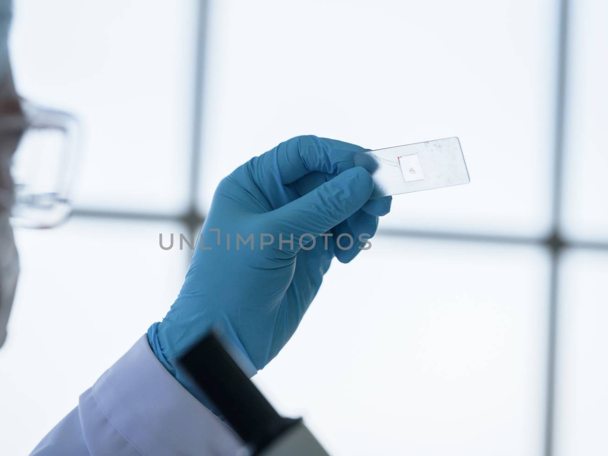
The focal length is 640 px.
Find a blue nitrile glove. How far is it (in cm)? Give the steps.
Location: (272, 268)
Edge pixels: (170, 372), (351, 144)
Apparent size = sqrt((351 - 170)^2 + (372 - 144)^2) = 291 px
Real size ≈ 17.3 cm
Depth = focal length * real size / apparent size = 640 * 17.3 / 291 = 38.0 cm
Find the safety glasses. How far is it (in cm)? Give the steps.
Location: (29, 162)
Edge pixels: (20, 101), (42, 228)
Apparent size = sqrt((42 - 20)^2 + (228 - 101)^2) = 129 px
Real size ≈ 5.2 cm
Depth = focal length * real size / apparent size = 640 * 5.2 / 129 = 25.8 cm
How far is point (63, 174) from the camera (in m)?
0.265
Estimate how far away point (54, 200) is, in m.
0.262
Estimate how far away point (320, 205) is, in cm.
37.2
